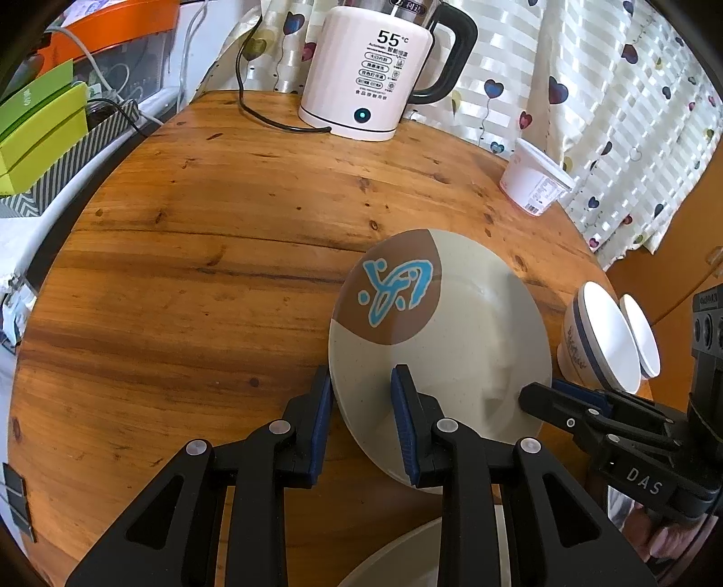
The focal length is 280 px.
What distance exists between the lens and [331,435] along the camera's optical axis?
0.426 feet

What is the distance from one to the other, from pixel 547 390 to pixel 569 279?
0.26 m

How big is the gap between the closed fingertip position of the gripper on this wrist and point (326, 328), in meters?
0.04

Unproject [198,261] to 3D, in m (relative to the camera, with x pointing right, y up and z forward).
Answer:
(-0.105, 0.027, 0.158)

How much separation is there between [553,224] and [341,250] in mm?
415

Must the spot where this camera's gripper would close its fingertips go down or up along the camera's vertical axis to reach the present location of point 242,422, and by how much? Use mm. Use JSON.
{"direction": "down", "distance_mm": 25}

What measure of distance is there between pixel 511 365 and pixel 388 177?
8.75 inches

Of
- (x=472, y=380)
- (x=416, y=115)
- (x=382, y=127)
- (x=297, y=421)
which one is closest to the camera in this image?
(x=297, y=421)

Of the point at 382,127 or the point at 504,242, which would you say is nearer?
the point at 504,242

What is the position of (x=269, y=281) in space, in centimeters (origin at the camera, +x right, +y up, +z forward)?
(-5.6, 1.3, 16.7)

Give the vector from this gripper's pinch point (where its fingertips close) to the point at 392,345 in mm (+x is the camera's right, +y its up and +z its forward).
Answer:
(17, 14, 6)

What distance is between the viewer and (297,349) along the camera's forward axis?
149 mm

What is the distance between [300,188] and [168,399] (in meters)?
0.19

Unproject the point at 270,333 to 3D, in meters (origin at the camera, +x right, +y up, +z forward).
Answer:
(-0.050, -0.017, 0.149)

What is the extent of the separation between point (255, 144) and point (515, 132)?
585 mm

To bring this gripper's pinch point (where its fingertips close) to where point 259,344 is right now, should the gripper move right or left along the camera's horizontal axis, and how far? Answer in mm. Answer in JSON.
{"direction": "left", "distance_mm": 54}

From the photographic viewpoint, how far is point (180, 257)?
6.13 inches

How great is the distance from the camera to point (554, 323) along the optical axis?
234 millimetres

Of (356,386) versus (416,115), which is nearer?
(356,386)

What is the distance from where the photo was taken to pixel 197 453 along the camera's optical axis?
0.06 metres

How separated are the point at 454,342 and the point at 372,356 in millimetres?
55

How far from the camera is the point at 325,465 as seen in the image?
12.0cm

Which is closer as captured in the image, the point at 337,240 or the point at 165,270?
the point at 165,270

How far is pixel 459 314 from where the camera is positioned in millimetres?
160

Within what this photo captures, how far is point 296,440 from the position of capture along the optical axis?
75 mm

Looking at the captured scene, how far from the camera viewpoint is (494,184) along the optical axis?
375mm

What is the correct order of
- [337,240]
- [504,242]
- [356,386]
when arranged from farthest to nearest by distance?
[504,242] > [337,240] > [356,386]
